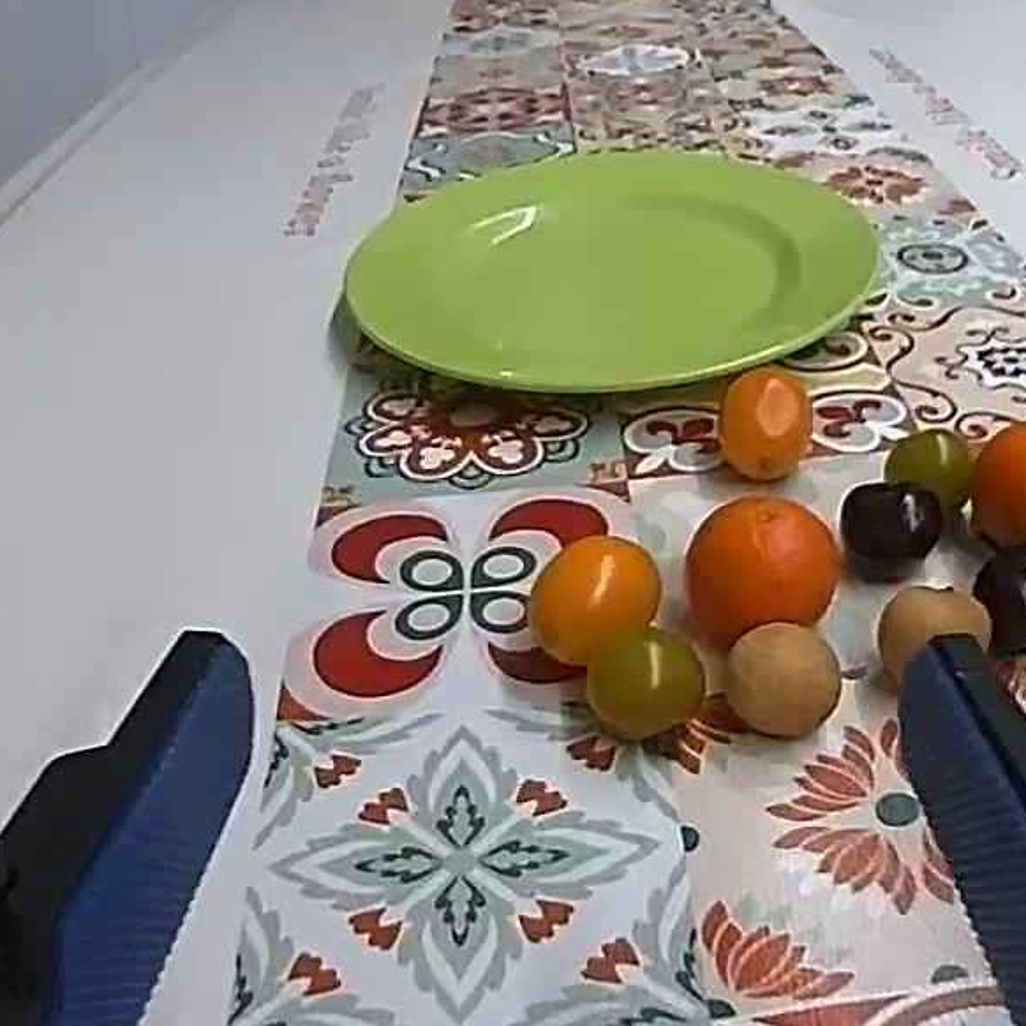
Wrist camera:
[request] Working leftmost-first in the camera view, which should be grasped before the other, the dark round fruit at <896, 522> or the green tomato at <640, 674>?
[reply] The green tomato.
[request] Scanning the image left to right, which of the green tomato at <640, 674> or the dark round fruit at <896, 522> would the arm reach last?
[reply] The dark round fruit.
